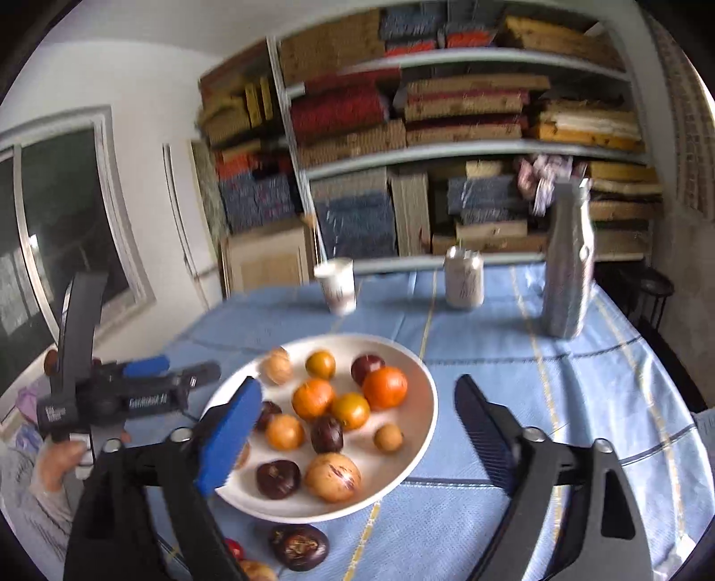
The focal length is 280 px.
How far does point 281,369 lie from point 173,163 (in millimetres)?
1526

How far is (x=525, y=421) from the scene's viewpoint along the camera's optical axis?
0.219m

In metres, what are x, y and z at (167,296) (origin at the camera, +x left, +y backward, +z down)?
(1.031, -1.219, -0.047)

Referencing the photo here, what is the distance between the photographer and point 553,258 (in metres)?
0.287

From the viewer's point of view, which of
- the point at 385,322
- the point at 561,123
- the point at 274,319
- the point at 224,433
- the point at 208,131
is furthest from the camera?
the point at 208,131

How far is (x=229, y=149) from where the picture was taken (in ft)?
4.601

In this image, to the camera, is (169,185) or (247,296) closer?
(247,296)

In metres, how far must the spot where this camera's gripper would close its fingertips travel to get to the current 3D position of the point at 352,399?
0.131

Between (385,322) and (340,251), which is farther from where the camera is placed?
(340,251)

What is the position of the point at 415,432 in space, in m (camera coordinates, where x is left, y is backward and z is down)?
(-0.050, -0.224, 0.114)

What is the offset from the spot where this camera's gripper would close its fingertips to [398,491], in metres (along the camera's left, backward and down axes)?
(-0.032, -0.064, 0.122)

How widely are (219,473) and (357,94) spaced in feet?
4.209

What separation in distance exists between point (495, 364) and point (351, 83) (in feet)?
3.892

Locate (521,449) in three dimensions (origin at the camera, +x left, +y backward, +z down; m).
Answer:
(-0.050, -0.065, 0.044)

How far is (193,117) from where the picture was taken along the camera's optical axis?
1.219 m

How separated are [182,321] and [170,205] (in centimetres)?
65.3

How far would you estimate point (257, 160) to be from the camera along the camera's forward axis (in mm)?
1463

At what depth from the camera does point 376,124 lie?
1.019 m

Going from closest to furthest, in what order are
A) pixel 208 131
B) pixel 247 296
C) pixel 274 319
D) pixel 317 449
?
1. pixel 317 449
2. pixel 274 319
3. pixel 247 296
4. pixel 208 131

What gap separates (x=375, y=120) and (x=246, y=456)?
121.0 cm

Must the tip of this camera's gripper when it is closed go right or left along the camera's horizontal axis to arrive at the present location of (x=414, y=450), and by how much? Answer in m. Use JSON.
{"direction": "right", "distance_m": 0.043}

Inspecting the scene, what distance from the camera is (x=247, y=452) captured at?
228 millimetres

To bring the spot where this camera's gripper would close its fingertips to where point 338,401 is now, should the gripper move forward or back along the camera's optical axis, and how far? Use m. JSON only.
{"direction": "forward", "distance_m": 0.122}

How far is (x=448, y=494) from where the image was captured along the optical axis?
0.178m

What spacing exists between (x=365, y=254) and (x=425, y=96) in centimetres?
85.5

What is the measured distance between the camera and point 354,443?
0.243 meters

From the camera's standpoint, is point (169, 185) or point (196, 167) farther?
point (196, 167)
